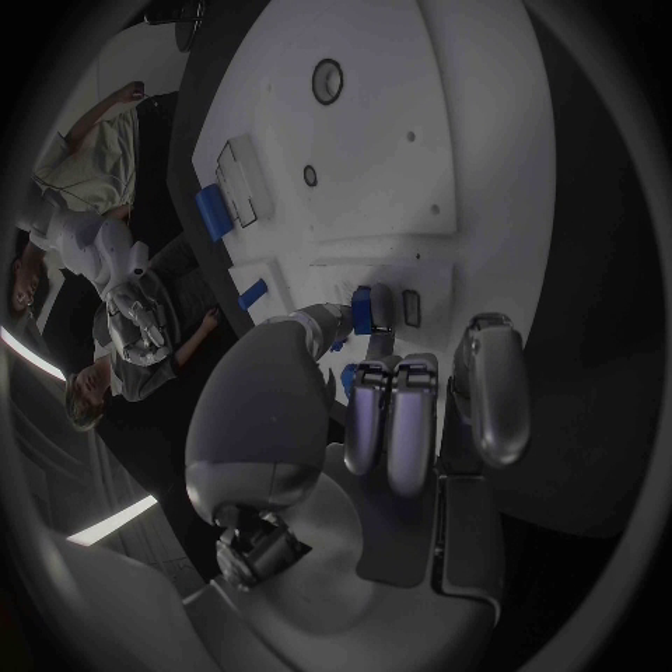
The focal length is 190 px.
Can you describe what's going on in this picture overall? A dark fisheye view shows a metallic robot hand in front of a white work surface that has holes and a few blue objects on it. Off to the left are people and another robotic arm with a hand, with bright strip lights nearby.
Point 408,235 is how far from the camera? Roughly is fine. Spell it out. four inches
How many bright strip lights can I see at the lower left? Two strip lights
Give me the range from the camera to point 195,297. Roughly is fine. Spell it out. twenty-eight inches
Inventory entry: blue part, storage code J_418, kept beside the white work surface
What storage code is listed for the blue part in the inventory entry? The storage code listed is J_418.
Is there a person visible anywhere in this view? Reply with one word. Yes
